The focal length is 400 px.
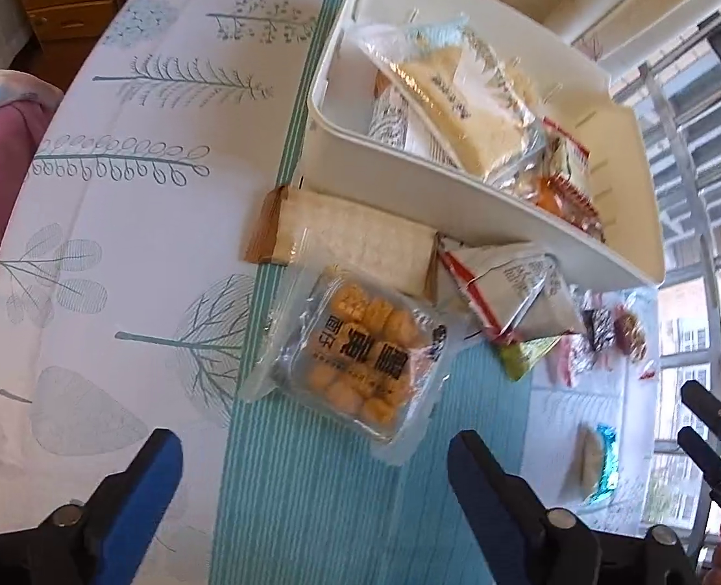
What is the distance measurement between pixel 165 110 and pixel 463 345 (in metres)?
0.297

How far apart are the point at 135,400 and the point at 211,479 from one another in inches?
2.79

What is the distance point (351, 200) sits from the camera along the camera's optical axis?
0.279 m

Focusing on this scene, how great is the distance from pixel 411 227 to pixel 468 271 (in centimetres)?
5.3

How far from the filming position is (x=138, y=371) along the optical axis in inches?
8.71

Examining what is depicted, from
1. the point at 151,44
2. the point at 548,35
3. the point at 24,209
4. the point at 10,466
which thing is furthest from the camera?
the point at 548,35

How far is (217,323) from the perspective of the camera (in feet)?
0.800

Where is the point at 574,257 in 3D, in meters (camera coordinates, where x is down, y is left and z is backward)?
(-0.030, -0.164, -0.274)

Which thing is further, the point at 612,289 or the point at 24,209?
the point at 612,289

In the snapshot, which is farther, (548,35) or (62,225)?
(548,35)

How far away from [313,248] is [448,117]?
13.4cm

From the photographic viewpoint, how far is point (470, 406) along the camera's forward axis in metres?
0.285

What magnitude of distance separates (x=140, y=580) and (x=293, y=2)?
0.531 m

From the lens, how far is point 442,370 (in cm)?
25.1

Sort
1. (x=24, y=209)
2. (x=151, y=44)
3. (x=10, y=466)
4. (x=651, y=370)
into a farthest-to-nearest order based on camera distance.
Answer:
1. (x=651, y=370)
2. (x=151, y=44)
3. (x=24, y=209)
4. (x=10, y=466)

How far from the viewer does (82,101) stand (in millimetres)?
248

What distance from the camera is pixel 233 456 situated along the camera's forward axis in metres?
0.227

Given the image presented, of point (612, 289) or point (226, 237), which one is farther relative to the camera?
point (612, 289)

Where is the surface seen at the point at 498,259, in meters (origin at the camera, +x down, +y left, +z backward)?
(-0.024, -0.095, -0.262)

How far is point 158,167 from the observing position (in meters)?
0.255

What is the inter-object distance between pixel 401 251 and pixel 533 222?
95 millimetres

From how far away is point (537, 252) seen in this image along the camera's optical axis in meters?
0.265

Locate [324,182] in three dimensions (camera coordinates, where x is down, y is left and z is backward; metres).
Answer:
(-0.075, 0.023, -0.264)
